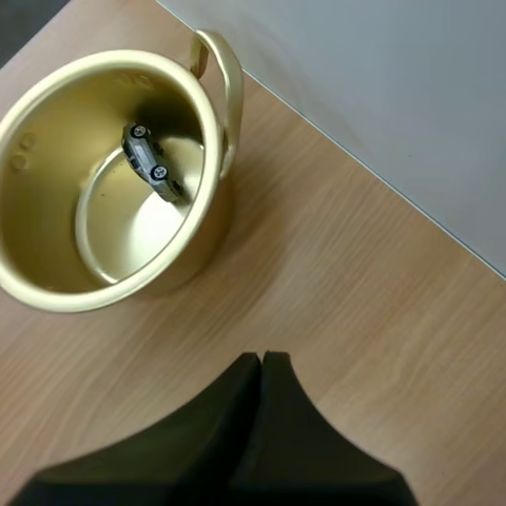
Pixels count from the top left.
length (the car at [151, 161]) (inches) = 2.4
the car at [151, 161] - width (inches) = 0.9
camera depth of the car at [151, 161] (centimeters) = 28.1
